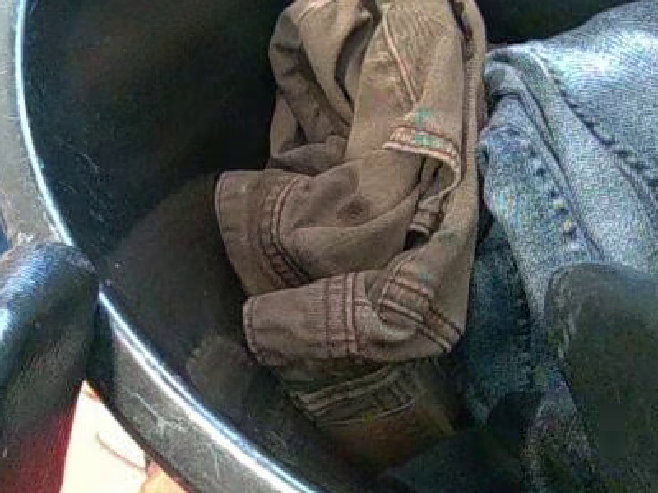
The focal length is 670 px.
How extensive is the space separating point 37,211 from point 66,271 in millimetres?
38

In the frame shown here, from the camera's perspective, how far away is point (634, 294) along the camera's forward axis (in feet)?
0.275

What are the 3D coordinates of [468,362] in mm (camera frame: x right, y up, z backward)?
(52, -44, -256)

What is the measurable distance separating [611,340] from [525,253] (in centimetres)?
16.4

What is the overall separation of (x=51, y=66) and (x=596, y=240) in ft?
0.648

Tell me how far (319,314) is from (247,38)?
0.387 feet

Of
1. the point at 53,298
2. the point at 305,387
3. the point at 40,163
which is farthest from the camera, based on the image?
the point at 305,387

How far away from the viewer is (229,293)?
240 millimetres

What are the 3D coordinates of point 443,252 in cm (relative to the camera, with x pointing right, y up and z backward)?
(3.7, -0.2, -22.1)

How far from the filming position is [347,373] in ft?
0.750

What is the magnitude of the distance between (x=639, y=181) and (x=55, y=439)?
0.820 feet

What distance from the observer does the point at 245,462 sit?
92 millimetres

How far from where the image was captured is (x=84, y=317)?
92mm

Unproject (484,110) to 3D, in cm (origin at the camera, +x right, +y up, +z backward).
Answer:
(6.3, 5.5, -27.3)

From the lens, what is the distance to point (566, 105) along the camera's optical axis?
28.1 centimetres

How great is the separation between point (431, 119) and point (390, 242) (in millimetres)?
46

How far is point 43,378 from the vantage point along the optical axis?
0.074 m

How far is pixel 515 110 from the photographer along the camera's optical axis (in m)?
0.267

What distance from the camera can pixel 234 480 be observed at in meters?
0.091

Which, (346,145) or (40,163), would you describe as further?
(346,145)

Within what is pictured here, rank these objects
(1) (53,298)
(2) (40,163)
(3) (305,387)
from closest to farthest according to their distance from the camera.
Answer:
1. (1) (53,298)
2. (2) (40,163)
3. (3) (305,387)

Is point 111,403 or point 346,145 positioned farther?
point 346,145

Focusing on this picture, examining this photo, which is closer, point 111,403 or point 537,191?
point 111,403
